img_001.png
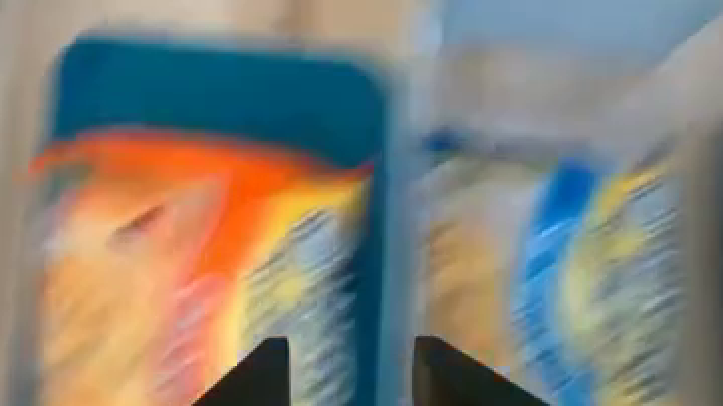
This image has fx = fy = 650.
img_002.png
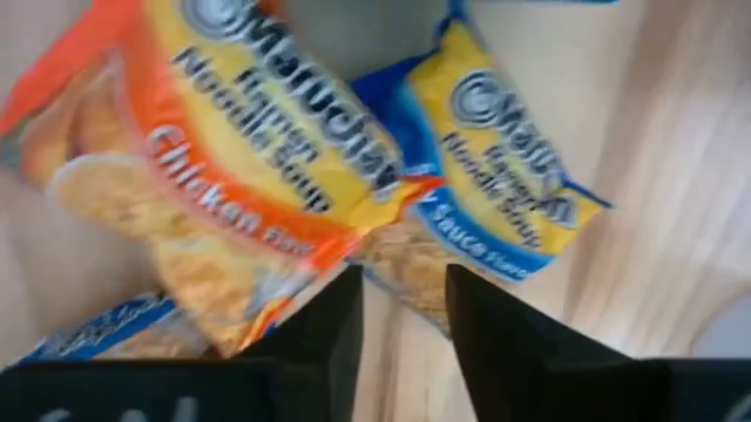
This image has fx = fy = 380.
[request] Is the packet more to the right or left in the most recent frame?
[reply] right
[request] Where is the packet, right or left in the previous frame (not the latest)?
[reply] left
